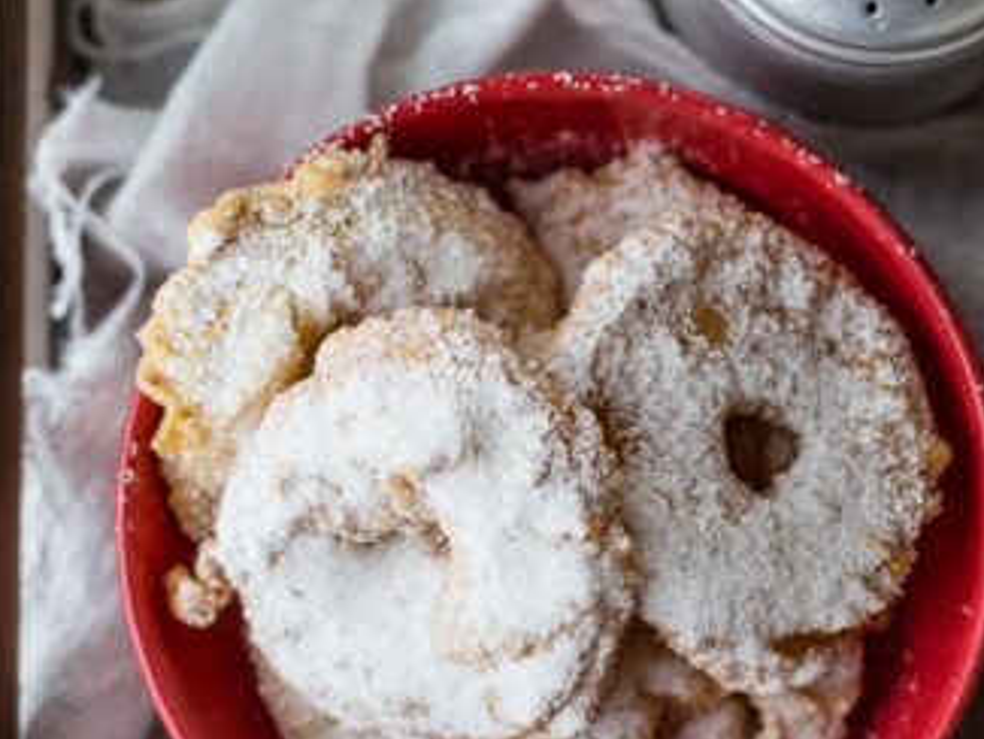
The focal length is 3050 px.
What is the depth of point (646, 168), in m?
0.586
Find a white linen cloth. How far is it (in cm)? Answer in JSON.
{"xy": [379, 40], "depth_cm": 61.6}
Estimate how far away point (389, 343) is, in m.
0.532
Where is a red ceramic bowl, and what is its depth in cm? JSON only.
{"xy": [894, 655], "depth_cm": 58.7}
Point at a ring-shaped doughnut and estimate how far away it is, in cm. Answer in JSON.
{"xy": [776, 377], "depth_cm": 55.5}
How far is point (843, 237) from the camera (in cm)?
58.5
